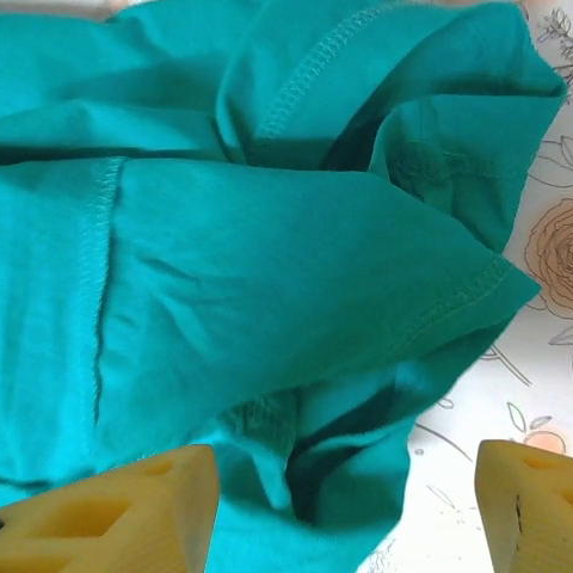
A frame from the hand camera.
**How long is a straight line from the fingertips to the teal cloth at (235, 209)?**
7.5 centimetres

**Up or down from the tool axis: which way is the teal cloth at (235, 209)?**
up

